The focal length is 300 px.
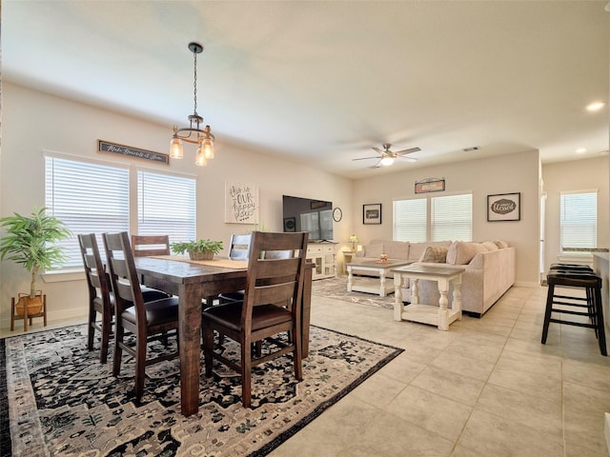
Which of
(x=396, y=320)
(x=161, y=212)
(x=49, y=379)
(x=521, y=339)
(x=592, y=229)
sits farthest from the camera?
(x=592, y=229)

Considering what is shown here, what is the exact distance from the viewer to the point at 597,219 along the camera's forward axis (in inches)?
234

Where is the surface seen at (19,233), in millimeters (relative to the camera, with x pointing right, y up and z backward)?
(-2790, -51, -2887)

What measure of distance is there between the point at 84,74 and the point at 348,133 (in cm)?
336

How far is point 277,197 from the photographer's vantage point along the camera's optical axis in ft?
19.9

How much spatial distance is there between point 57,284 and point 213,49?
318cm

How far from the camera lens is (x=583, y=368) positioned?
2.19 meters

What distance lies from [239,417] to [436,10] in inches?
117

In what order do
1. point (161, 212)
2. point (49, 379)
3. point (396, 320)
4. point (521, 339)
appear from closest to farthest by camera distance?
point (49, 379), point (521, 339), point (396, 320), point (161, 212)

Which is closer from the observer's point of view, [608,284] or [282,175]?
[608,284]

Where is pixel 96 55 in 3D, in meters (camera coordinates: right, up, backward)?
(-1.86, 1.54, -2.63)

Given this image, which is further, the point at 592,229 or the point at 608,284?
the point at 592,229

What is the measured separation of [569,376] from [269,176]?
504cm

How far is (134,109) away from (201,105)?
0.92 m

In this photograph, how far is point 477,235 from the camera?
20.6 feet

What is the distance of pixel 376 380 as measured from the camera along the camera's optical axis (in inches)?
80.5

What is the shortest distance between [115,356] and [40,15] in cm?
255

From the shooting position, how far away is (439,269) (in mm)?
3426

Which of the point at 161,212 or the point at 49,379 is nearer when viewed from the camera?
the point at 49,379

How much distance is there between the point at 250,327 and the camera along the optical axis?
1745 millimetres

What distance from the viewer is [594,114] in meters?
3.87

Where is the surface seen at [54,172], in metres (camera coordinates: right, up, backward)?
(-2.91, 0.65, -3.44)

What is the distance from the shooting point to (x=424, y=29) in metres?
2.33
